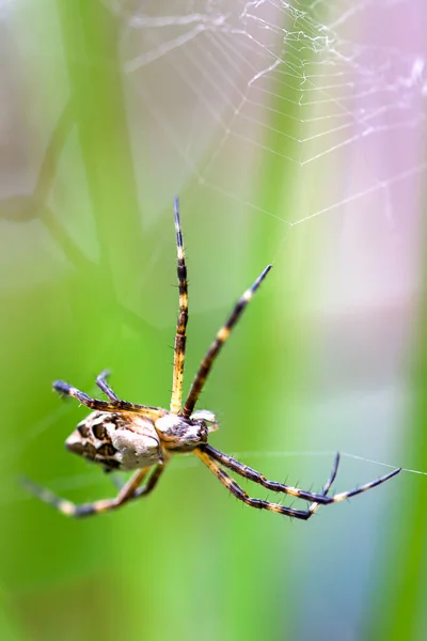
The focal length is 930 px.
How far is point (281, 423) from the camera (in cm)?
9.8
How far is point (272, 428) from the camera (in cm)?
9.7
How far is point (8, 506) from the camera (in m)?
0.111
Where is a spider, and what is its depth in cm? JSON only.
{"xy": [173, 428], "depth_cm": 8.8}
